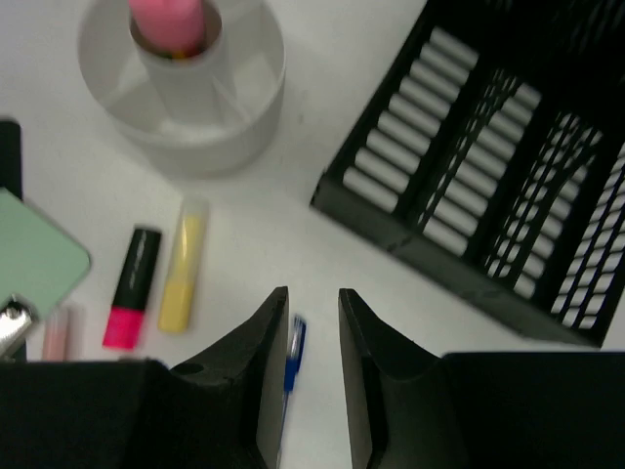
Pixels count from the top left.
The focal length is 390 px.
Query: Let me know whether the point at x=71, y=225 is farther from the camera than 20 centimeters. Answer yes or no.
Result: yes
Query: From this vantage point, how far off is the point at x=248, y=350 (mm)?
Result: Roughly 85 millimeters from the viewpoint.
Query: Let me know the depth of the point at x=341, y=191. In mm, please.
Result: 287 millimeters, roughly.
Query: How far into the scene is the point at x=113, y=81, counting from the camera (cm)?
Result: Around 30.0 centimeters.
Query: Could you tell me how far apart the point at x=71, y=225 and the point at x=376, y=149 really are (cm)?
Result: Roughly 29.0 centimeters.
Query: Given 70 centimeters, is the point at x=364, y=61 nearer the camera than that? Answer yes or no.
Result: yes
